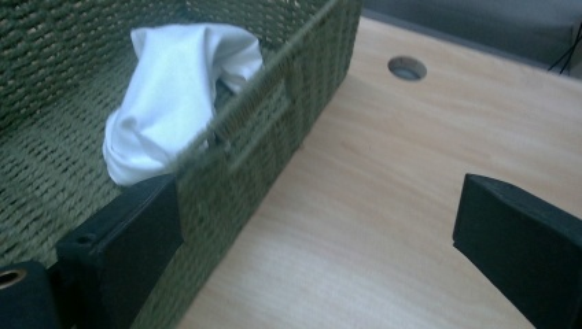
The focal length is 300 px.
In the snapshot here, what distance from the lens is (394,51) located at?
0.401 meters

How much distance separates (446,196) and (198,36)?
0.270m

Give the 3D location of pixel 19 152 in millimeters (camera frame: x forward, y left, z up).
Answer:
(284, 259, 11)

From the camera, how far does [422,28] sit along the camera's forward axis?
150.3cm

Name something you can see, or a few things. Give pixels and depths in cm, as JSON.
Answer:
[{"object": "white cloth", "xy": [175, 96], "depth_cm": 24.9}]

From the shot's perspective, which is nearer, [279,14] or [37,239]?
[37,239]

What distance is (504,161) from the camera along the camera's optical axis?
0.301 meters

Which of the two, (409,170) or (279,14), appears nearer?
(409,170)

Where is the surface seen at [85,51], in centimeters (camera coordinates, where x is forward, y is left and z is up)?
(32.5, 22.5, 12.4)

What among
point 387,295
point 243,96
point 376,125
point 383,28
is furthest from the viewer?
point 383,28

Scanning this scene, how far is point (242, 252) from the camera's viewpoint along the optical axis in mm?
241

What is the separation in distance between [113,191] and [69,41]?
172 mm

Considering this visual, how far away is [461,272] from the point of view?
237mm

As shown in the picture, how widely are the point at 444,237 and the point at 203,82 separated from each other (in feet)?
0.800

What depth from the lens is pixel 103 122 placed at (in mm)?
308

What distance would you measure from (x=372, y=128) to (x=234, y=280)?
8.10 inches

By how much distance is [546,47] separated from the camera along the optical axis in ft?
4.703

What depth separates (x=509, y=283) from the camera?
72mm
